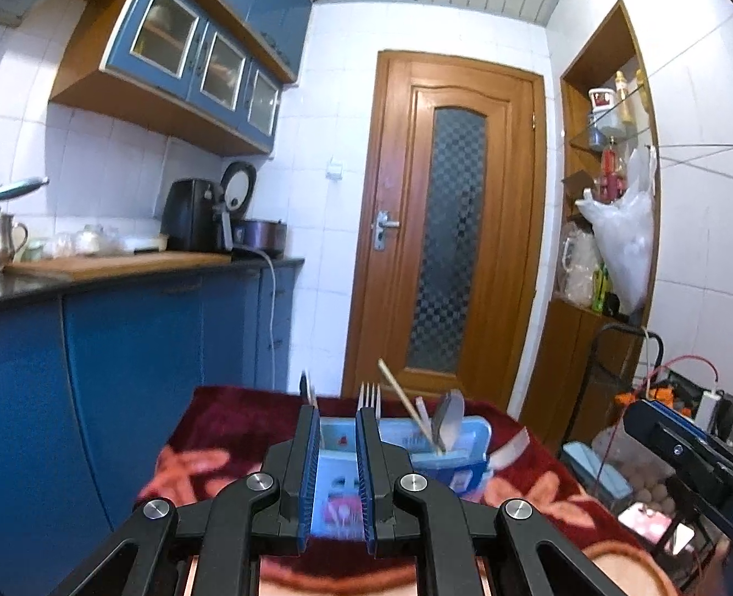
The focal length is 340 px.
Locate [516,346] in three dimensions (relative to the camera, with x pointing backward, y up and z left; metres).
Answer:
(-1.526, -0.219, -0.734)

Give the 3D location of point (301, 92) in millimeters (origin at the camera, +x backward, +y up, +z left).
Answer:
(-1531, 1090, 317)

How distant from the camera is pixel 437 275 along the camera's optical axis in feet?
5.085

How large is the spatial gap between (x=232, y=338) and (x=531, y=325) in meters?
1.326

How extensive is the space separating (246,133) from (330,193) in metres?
0.496

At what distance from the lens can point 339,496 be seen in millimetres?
266

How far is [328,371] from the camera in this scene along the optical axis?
1.700 m

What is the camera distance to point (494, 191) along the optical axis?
1462 mm

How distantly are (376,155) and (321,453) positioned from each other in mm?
1486

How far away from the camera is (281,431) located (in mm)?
460

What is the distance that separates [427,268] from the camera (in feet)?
5.089

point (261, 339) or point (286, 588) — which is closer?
point (286, 588)

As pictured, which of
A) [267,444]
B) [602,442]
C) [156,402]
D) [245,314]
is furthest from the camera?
[245,314]

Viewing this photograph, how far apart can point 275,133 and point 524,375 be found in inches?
68.68

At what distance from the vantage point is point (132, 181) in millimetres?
1036

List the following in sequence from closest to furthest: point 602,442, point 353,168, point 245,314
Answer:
point 602,442 < point 245,314 < point 353,168

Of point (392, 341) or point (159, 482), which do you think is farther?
point (392, 341)

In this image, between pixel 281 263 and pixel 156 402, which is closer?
pixel 156 402

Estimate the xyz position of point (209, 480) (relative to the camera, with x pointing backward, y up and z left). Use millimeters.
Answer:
(-321, -209, 180)

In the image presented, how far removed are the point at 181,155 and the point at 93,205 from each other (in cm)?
53.9

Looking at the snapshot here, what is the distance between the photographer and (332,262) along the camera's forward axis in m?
1.628

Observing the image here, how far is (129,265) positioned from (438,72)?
1.601m

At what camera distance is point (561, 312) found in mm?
1210
